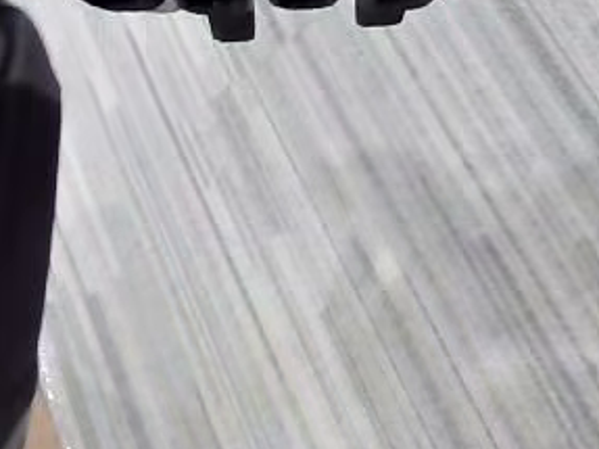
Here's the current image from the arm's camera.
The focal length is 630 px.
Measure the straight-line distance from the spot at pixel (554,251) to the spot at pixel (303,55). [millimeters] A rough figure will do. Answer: about 339 mm
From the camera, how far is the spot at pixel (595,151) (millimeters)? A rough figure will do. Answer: about 612 mm
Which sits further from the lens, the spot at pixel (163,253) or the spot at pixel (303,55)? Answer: the spot at pixel (163,253)
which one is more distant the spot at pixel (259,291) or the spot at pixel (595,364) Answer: the spot at pixel (259,291)
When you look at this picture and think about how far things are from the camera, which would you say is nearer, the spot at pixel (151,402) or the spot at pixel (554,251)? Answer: the spot at pixel (554,251)
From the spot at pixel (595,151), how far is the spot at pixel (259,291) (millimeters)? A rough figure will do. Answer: about 413 mm
